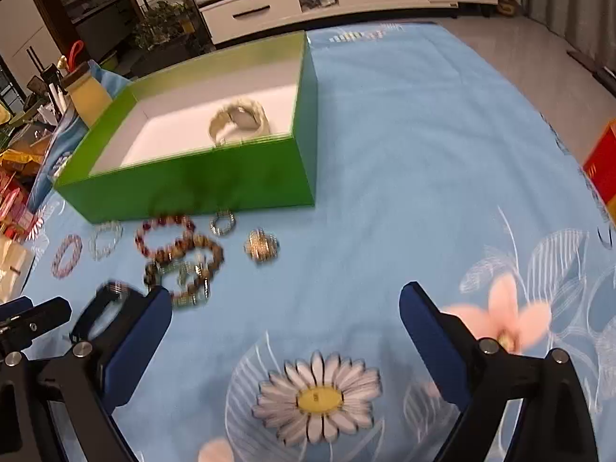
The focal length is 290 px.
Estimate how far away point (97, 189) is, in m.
0.236
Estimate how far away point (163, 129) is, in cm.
37.6
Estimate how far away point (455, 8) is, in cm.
139.3
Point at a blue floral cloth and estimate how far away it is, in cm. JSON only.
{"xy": [298, 379], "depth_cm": 15.4}
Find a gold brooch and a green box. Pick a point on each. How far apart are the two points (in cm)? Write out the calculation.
Gold brooch: at (261, 247), depth ≈ 20.7 cm
Green box: at (272, 170), depth ≈ 20.2 cm
Difference across the image ≈ 5.5 cm
Depth difference = 20.7 - 20.2 = 0.5 cm
Total distance = √(difference across the image² + depth difference²) = √(5.5² + 0.5²) = 5.5 cm
